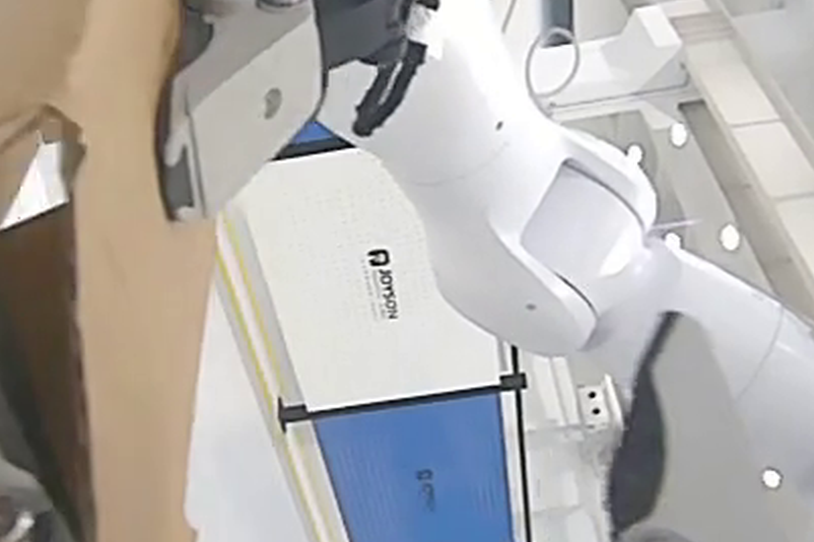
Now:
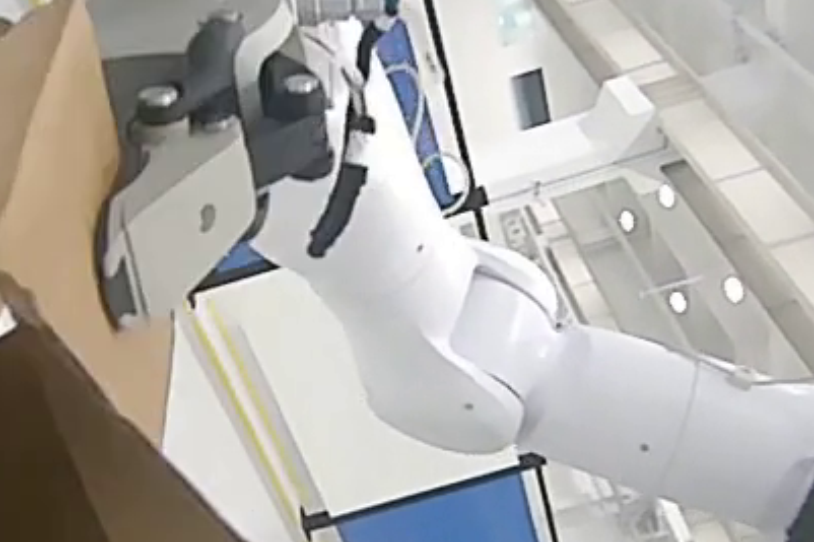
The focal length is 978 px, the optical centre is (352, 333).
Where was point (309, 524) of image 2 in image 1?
[286, 416]
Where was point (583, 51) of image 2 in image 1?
out of view
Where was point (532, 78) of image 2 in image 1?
out of view
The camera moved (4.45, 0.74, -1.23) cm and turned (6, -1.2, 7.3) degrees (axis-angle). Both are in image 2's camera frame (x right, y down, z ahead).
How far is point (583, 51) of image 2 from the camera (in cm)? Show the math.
Same point in image 1: out of view, so can't triangulate
Estimated depth ≈ 652.4 cm
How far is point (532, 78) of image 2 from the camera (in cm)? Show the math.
Same point in image 1: out of view, so can't triangulate
Estimated depth ≈ 645.0 cm
